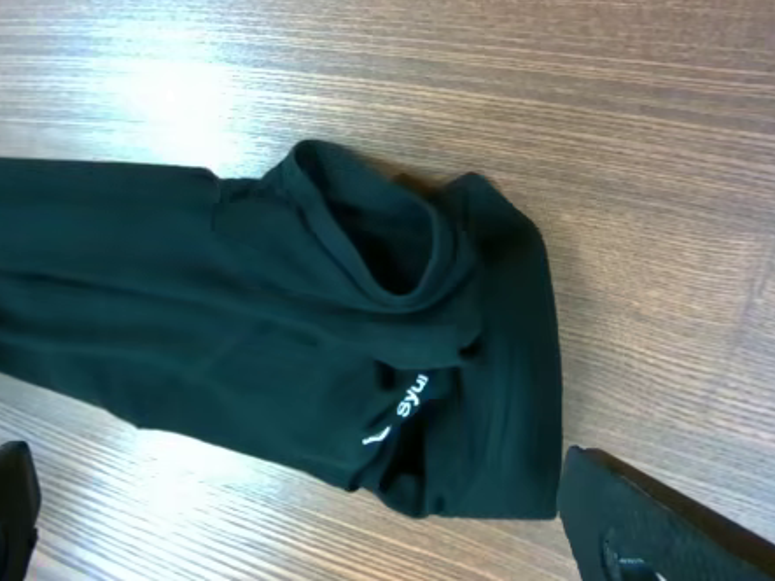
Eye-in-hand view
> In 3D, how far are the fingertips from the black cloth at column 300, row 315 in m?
0.234 m
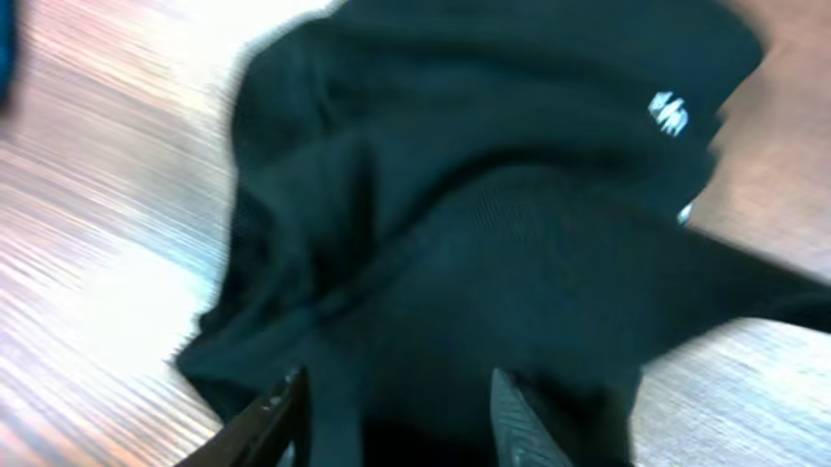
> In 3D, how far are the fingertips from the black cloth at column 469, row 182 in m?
0.088 m
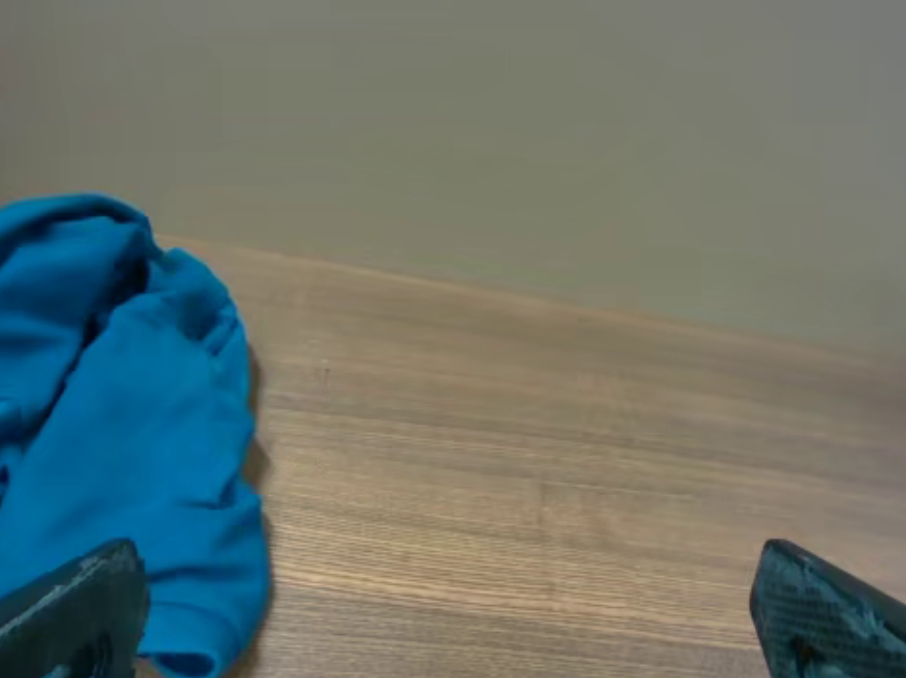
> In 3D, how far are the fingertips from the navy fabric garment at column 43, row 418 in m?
0.283 m
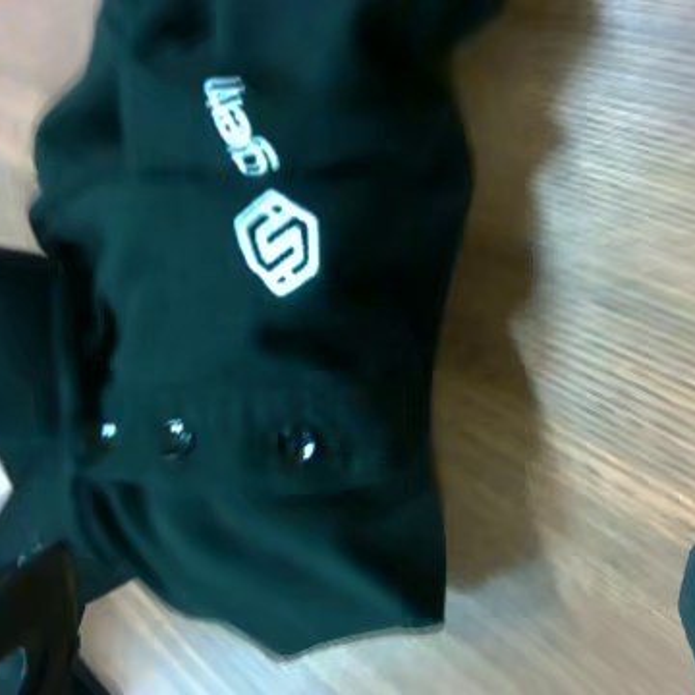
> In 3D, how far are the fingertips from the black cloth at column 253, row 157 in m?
0.100 m
